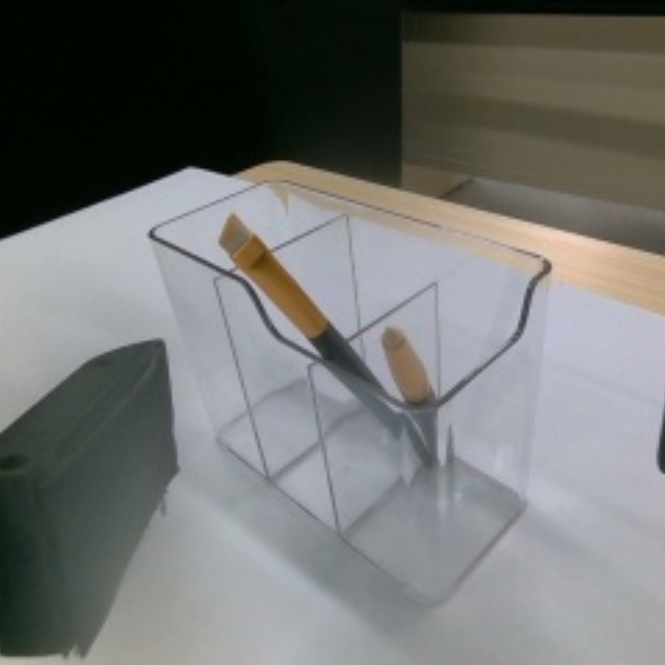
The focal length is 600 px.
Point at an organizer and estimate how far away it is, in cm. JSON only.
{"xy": [472, 417], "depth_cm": 15.9}
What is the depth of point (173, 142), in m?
0.910
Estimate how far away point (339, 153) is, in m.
1.204
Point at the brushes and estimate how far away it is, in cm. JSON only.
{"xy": [284, 292], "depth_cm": 13.8}
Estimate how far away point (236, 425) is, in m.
0.234
